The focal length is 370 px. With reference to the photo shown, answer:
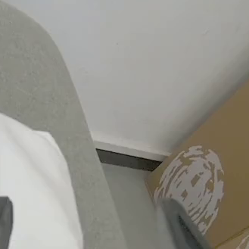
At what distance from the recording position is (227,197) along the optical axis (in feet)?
2.334

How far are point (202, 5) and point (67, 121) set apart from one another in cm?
40.8

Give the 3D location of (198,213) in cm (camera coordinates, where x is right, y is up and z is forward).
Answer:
(14.9, -18.2, 75.7)

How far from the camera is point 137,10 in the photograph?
2.037 feet

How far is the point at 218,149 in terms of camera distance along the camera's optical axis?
0.751 metres

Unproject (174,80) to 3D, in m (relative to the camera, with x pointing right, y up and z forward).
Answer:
(0.097, 0.084, 0.759)

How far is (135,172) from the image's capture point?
90.8 centimetres

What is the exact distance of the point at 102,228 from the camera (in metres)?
0.259

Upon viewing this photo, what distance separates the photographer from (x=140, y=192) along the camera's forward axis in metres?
0.867

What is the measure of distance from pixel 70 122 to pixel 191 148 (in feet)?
1.705

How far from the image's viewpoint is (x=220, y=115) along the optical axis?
0.767 meters

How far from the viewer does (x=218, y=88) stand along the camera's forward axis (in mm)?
812

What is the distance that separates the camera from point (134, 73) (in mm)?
718

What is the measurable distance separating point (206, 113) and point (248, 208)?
10.45 inches

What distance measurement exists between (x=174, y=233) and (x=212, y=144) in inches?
27.26

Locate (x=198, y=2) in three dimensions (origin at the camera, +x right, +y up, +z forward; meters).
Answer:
(0.119, 0.197, 0.643)
